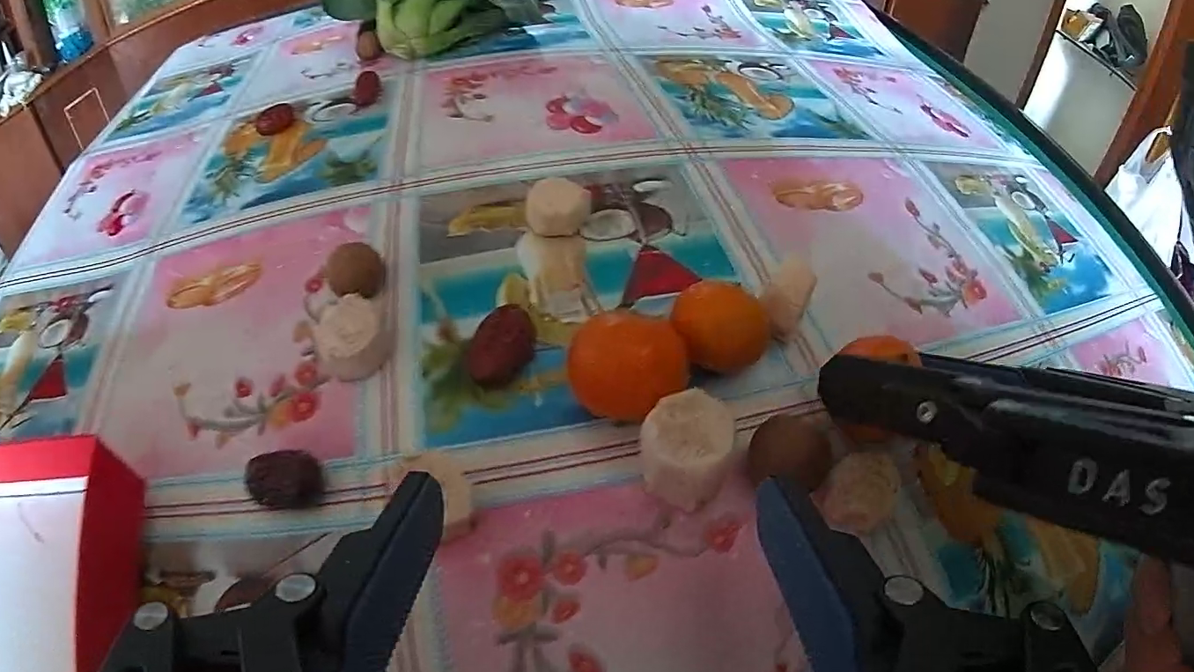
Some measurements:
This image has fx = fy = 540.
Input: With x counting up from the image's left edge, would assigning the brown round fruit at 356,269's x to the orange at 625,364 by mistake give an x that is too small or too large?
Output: Too small.
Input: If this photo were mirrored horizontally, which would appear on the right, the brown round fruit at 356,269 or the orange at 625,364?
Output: The brown round fruit.
